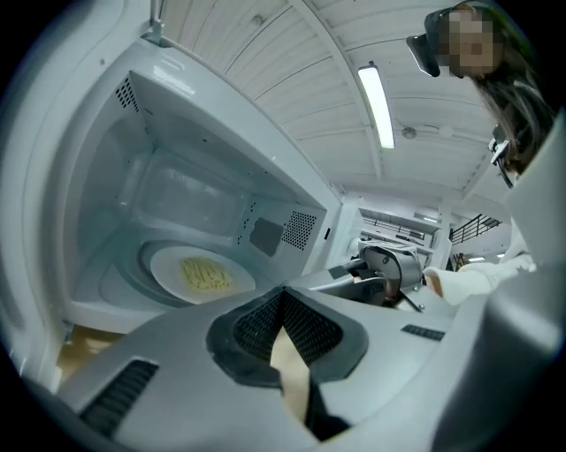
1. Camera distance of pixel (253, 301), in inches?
3.2 in
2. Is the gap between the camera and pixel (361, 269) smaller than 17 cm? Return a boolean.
true
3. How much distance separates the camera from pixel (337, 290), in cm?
10.5 cm
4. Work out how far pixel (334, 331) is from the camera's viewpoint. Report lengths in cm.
5.6 cm
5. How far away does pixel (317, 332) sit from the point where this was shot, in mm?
67 mm
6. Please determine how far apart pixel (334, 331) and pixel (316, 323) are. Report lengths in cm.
1.5 cm
